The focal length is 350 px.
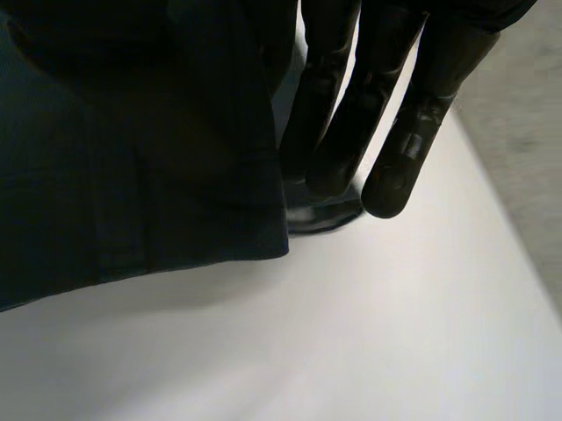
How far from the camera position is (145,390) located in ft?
0.529

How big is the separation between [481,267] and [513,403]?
15.3cm

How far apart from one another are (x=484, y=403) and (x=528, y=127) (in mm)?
431

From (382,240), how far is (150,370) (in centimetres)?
22.9

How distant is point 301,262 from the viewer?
0.253m

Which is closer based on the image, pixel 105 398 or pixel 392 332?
pixel 105 398

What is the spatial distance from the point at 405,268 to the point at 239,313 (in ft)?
0.622

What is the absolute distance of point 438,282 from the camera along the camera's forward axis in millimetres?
357

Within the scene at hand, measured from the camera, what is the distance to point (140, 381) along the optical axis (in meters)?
0.162

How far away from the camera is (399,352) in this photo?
282mm

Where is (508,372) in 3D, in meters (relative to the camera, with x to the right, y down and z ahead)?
(0.258, 0.184, 0.382)

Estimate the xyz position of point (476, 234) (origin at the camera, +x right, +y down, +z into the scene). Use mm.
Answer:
(270, 37, 468)

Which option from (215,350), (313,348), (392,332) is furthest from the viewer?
(392,332)

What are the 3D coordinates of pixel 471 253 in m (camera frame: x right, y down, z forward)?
(0.245, 0.058, 0.436)

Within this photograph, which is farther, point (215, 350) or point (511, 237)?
point (511, 237)

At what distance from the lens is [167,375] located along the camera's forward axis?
0.557 feet

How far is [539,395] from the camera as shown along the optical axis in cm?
40.9

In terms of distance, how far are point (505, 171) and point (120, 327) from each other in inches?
24.65

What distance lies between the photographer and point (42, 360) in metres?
0.143

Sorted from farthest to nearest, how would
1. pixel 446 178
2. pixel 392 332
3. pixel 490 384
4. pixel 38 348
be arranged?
1. pixel 446 178
2. pixel 490 384
3. pixel 392 332
4. pixel 38 348

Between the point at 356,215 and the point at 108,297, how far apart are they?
0.214 metres

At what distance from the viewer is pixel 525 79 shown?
537 mm
